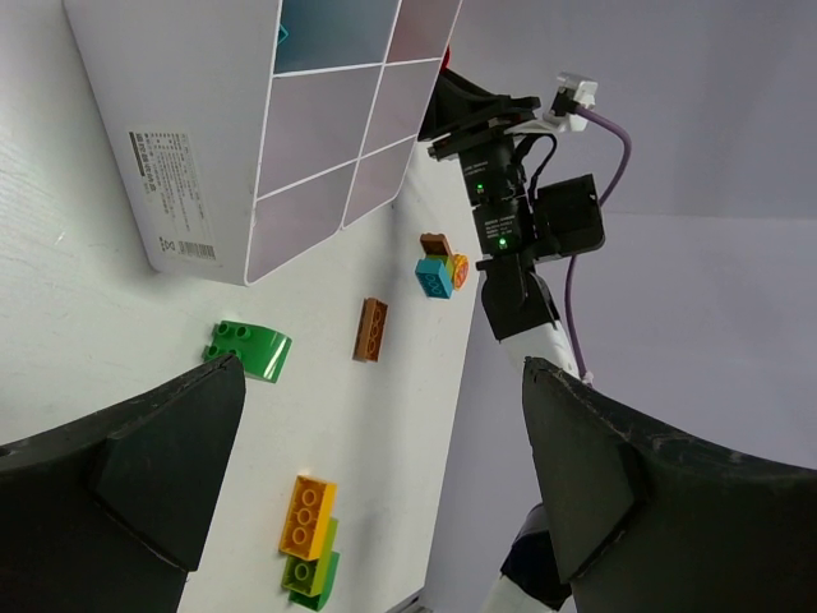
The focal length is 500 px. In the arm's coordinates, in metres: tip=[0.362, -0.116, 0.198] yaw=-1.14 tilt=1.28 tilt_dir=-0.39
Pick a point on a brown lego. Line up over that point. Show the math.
Brown lego: at (373, 318)
Where the gripper would land: (4, 321)
Gap right in the image ≈ 0.330 m
Gap up in the image ≈ -0.054 m
Image right, in the arm's axes = (cos(yaw), sin(yaw)) = (cos(-1.14), sin(-1.14)) = (0.418, -0.909)
Image up, in the arm's axes = (-sin(yaw), cos(yaw)) = (0.909, 0.418)
Move = gap right * image right + gap up * image up = 0.330 * (0.418, -0.909) + (-0.054) * (0.909, 0.418) = (0.089, -0.323) m
Goal = tip + move = (0.362, -0.116) + (0.089, -0.323) = (0.451, -0.439) m
Distance to move = sqrt(0.089^2 + (-0.323)^2) = 0.335 m
Lined up already (within 0.02 m)? 0.335 >= 0.02, so no
